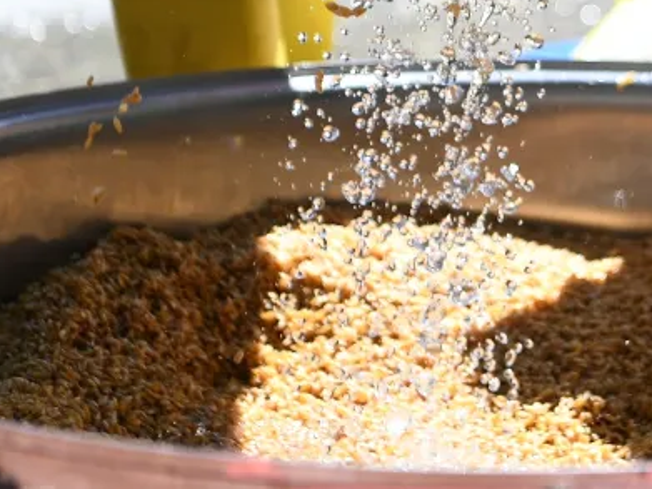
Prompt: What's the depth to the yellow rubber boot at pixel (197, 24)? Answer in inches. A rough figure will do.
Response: 93 inches

